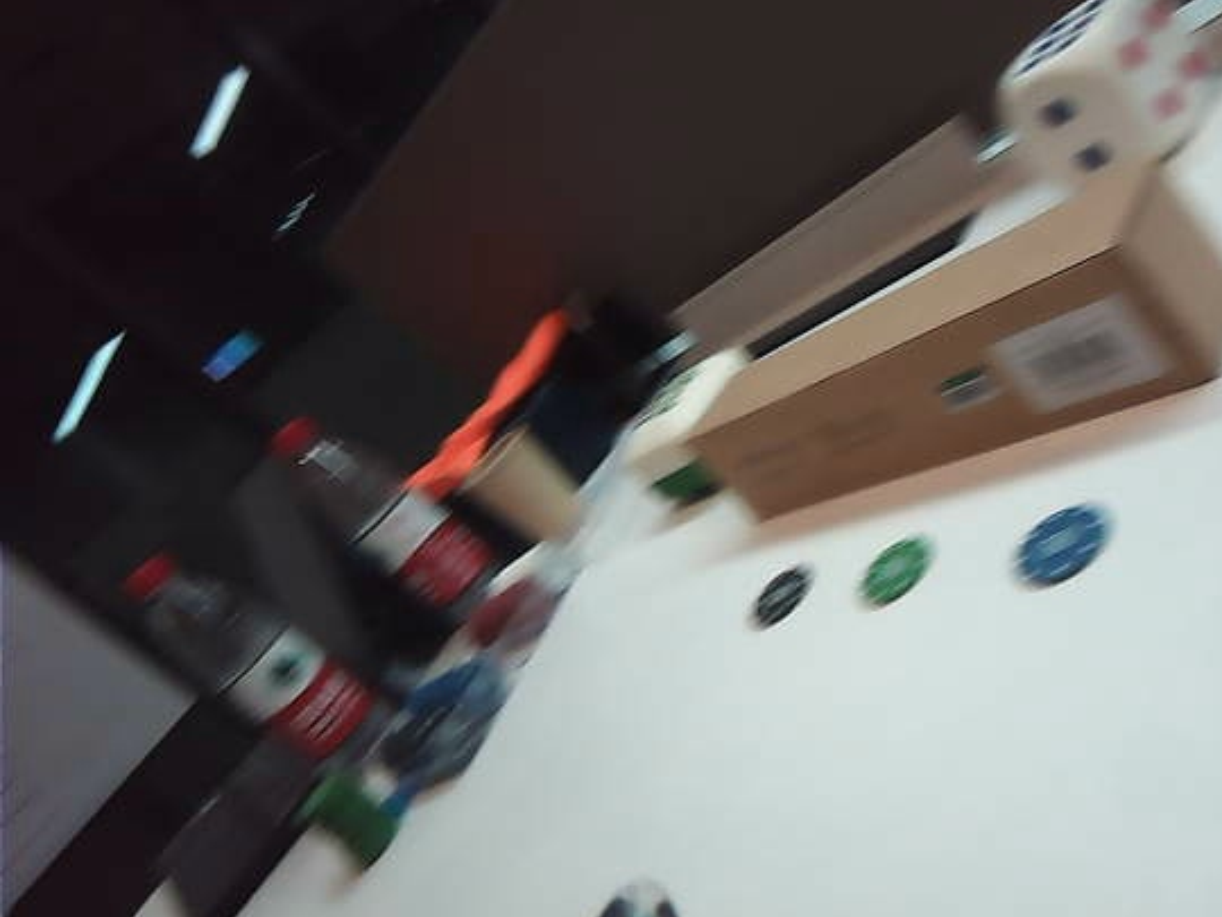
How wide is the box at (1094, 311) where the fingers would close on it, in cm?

The real-world width of the box at (1094, 311) is close to 8.9 centimetres.

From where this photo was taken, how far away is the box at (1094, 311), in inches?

The distance between the lens and the box at (1094, 311) is 15.4 inches.

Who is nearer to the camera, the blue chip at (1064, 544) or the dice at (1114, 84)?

Between the dice at (1114, 84) and the blue chip at (1064, 544), the nearer to the camera turns out to be the blue chip.

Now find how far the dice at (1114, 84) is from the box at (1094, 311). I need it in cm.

The actual distance between the box at (1094, 311) and the dice at (1114, 84) is close to 21.5 centimetres.

